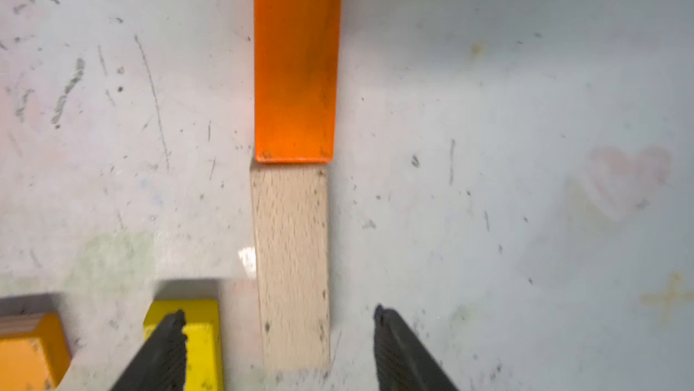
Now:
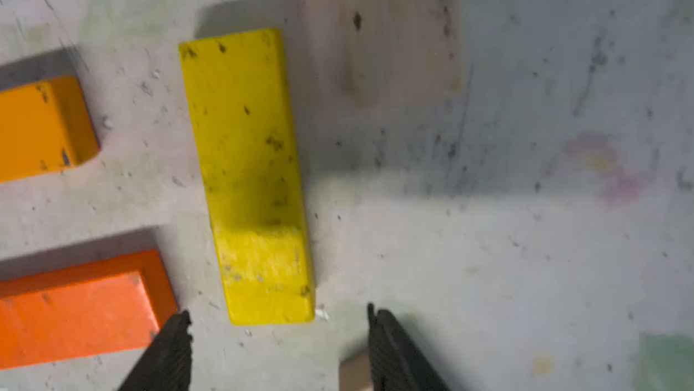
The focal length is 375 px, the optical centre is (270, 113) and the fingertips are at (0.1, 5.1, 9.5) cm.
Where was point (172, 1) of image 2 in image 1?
[139, 274]
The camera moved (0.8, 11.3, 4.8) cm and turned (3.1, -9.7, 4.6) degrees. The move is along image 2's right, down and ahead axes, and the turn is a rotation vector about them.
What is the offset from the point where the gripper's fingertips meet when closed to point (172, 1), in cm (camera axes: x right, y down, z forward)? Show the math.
In image 1: (139, 274)
Lens distortion: small
Without the rotation = (139, 274) rotated by (-3.1, 9.7, -4.6) degrees = (218, 299)
Disparity in y = 299 - 1 = 298 px
Pixels from centre = 299 - 113 = 186 px
Depth = (focal length * move down - pixels from centre * move ahead) / disparity = (375 * 11.3 - 186 * 4.8) / 298 = (4237.5 - 892.8) / 298 = 3344.7 / 298 = 11.2 cm
Right of the camera ≈ -2.9 cm
Down from the camera ≈ -3.1 cm
Offset = (right, down, depth) - fingertips = (-2.9, -3.1, 11.2) - (0.1, 5.1, 9.5) = (-3.0, -8.2, 1.7) cm
Would the fingertips close on that exact spot? no
